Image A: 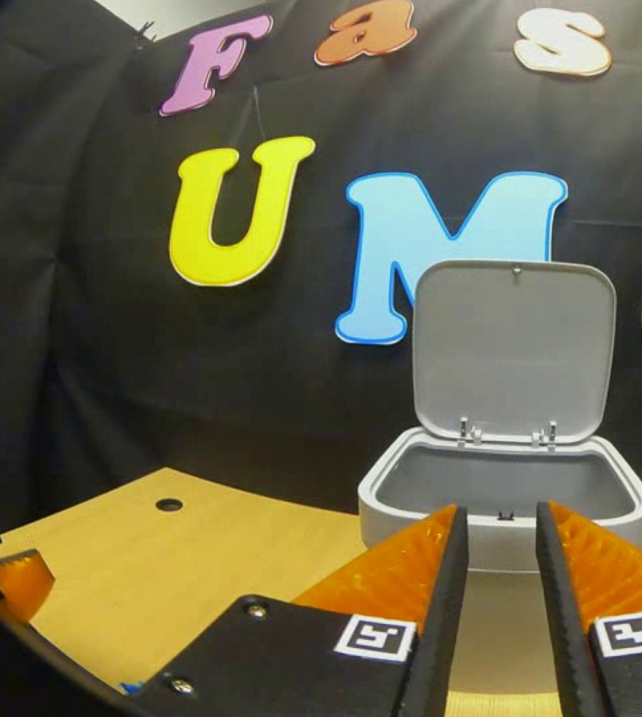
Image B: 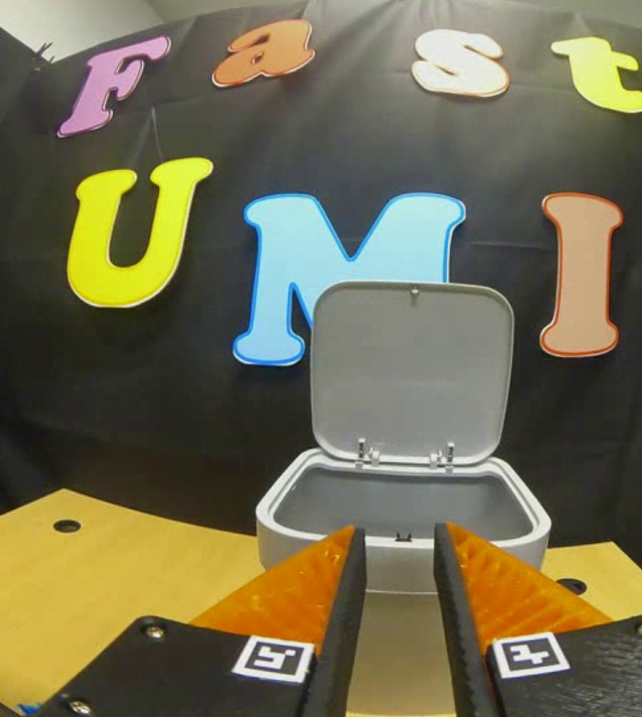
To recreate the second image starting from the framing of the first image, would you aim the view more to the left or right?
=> right
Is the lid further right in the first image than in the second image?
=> yes
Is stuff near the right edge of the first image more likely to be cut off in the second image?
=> no
